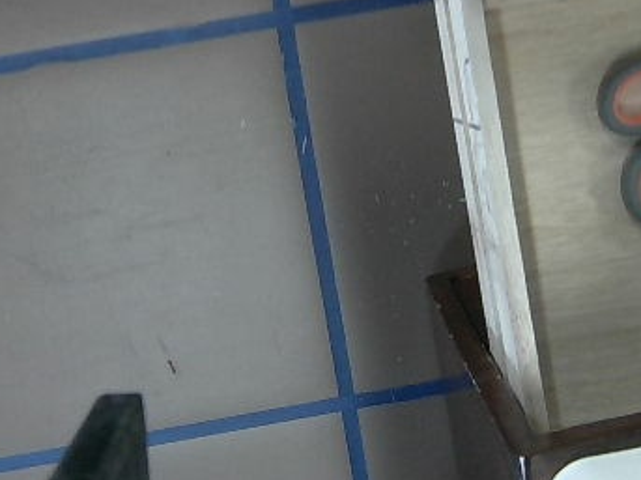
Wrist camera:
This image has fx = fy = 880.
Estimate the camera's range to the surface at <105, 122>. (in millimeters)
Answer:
The camera is 497 mm from the surface at <105, 122>.
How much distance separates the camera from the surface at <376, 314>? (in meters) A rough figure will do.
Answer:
The camera is 0.53 m from the surface at <376, 314>.
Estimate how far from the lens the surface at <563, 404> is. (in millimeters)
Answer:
I'd estimate 408 mm.
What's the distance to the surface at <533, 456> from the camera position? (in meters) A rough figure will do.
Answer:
Looks like 0.32 m.
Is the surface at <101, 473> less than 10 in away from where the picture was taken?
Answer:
Yep.
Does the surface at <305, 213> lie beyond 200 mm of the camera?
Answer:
Yep.
